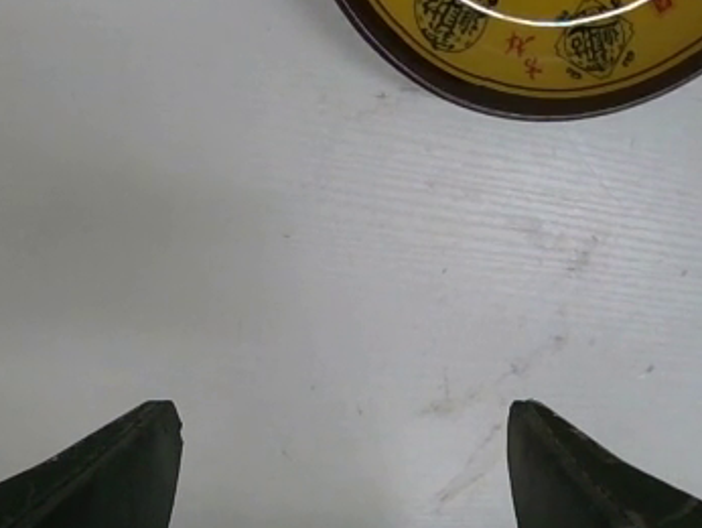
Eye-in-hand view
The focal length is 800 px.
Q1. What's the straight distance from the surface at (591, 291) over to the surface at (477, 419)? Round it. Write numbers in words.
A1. Seven centimetres.

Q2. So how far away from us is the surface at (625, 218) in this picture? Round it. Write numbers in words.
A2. Twenty-eight centimetres.

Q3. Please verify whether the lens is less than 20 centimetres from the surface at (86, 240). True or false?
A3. False.

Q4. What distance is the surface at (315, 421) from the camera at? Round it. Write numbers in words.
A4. Thirty-one centimetres.

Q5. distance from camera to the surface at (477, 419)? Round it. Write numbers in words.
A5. Thirty-two centimetres.

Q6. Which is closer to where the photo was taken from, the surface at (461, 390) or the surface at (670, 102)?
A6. The surface at (670, 102).

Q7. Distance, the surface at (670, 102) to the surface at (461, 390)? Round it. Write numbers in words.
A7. Thirteen centimetres.

